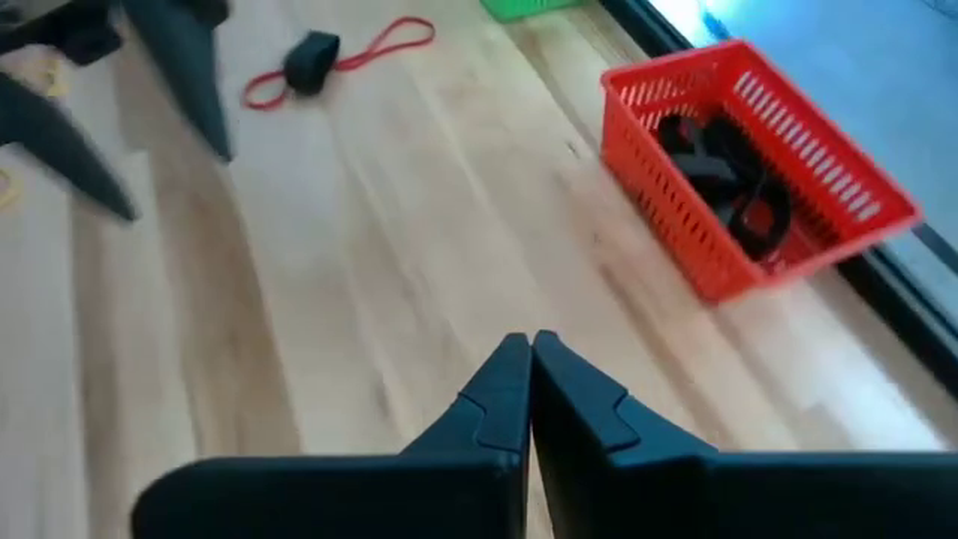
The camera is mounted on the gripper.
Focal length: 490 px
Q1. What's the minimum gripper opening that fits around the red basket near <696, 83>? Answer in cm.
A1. A grasp on the red basket near <696, 83> requires a jaw opening of about 11.8cm.

